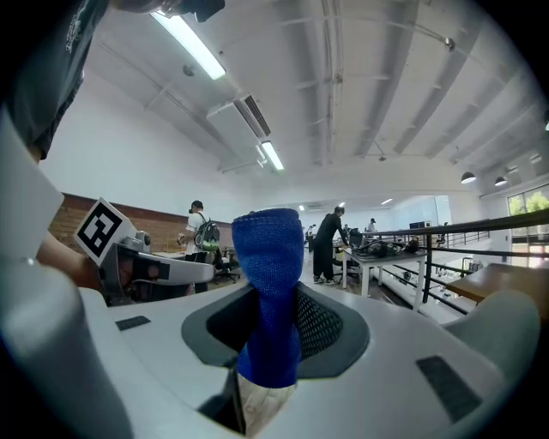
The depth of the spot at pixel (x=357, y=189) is 3.9 m.
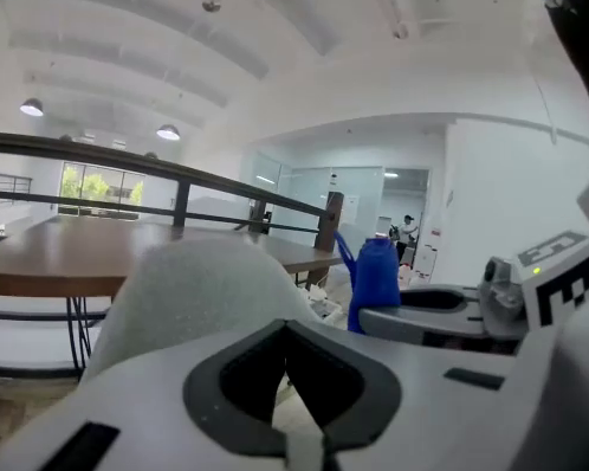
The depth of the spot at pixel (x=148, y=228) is 0.5 m.
